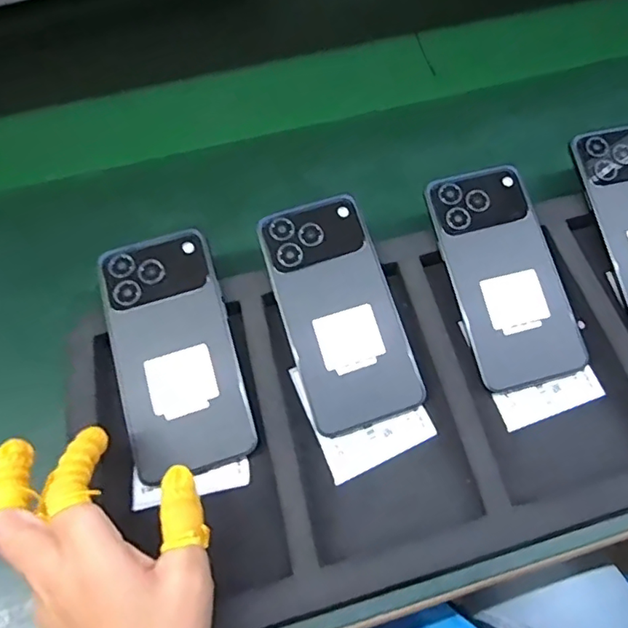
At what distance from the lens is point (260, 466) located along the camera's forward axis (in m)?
0.355

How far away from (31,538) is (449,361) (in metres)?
0.249

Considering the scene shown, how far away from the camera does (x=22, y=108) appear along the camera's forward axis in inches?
31.43

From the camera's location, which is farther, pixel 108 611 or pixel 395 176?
pixel 395 176

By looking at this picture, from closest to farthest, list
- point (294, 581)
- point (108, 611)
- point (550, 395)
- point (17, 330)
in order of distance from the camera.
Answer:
point (108, 611), point (294, 581), point (550, 395), point (17, 330)

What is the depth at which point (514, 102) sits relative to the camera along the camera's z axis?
0.462 meters

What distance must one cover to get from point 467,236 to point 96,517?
0.283m

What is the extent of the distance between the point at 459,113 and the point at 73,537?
42.0 centimetres

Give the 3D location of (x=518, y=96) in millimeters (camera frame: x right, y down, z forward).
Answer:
(193, -205, 464)

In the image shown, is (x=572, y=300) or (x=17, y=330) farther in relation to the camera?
(x=17, y=330)

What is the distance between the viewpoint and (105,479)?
1.144ft

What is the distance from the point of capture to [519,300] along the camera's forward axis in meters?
0.354

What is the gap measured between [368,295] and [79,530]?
0.211 metres

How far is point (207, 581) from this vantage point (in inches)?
11.27

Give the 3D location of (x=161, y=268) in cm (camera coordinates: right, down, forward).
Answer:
(-10.3, -3.2, 38.2)

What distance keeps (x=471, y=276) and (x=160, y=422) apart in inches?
9.04

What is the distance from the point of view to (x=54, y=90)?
80.9 cm

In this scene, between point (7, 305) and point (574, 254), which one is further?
point (7, 305)

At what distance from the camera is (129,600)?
0.266 metres

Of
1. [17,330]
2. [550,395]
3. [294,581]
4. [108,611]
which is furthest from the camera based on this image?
[17,330]

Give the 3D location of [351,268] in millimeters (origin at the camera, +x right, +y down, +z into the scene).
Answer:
(28, -33, 372)

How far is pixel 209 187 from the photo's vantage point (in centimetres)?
46.8

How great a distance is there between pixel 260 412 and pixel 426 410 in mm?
109
